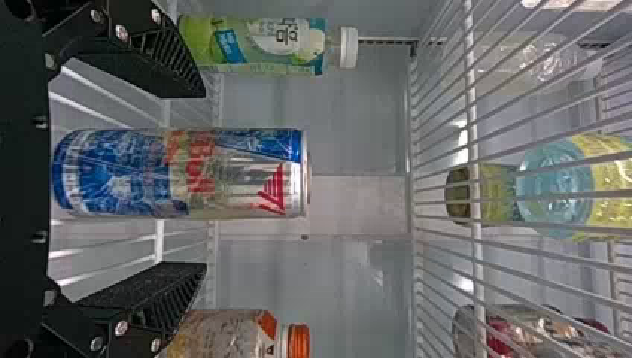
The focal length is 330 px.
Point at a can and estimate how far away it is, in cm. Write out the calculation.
Pixel: (182, 173)
Endpoints: (180, 130), (180, 215)
Span in the image = 215 - 130 = 85 px
True span ~ 4.7 cm
Depth = focal length * true span / span in the image = 330 * 4.7 / 85 = 18.2 cm
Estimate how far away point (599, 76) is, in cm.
47.1
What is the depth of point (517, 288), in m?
0.47
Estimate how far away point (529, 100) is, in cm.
49.5
